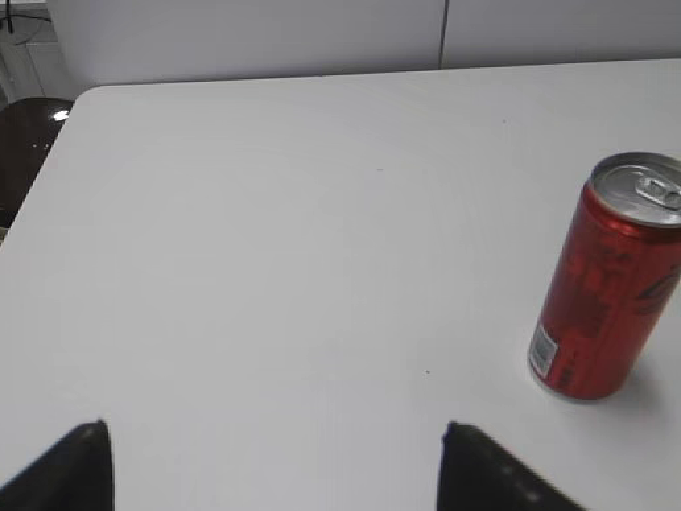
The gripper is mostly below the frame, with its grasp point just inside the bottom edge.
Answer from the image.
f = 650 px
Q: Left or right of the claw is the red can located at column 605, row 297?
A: right
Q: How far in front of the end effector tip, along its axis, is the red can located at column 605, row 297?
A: 20.5 cm
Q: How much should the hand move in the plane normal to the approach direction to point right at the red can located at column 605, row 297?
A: right 16.8 cm, down 4.2 cm
